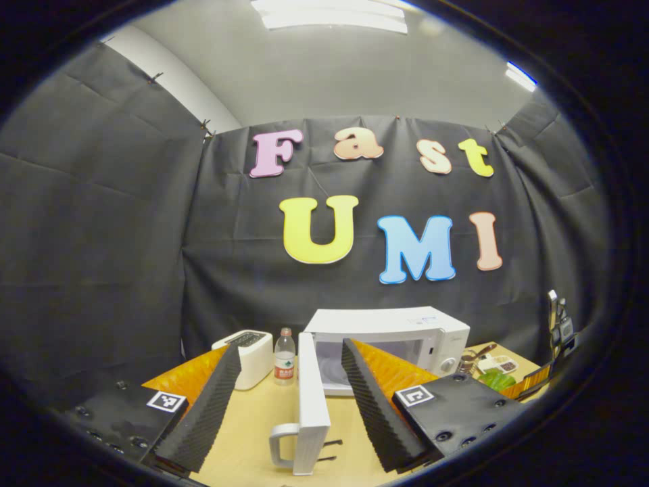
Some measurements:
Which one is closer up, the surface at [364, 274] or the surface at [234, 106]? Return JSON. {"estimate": "surface at [364, 274]"}
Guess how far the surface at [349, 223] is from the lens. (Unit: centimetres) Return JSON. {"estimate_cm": 92.7}
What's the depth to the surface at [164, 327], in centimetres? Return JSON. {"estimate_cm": 68.5}
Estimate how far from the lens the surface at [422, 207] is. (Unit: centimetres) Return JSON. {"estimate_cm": 94.3}
